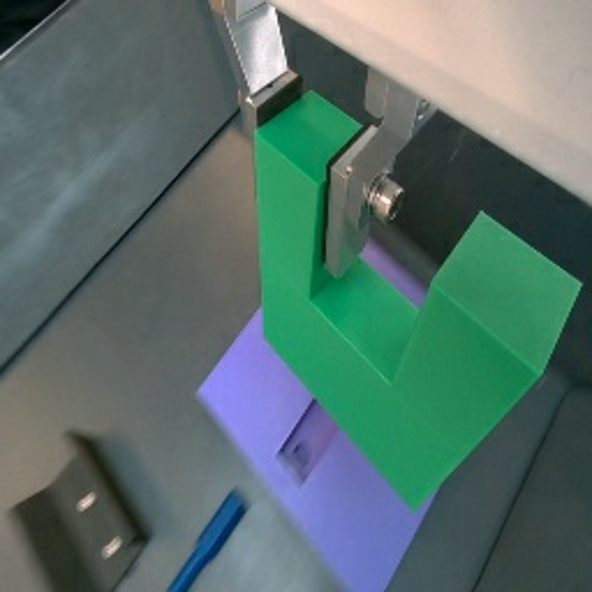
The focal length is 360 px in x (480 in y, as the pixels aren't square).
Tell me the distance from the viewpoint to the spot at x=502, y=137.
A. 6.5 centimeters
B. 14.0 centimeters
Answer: A.
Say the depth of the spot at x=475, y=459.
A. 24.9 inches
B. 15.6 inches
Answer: B.
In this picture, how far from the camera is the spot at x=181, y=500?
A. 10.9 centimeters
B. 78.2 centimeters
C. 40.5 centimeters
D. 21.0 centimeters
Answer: C.
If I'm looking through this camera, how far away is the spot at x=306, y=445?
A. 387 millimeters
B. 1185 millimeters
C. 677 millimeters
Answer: A.
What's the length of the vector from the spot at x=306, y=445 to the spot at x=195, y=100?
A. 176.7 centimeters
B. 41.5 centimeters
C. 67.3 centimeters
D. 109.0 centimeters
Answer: B.
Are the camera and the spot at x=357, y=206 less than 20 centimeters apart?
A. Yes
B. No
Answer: A.
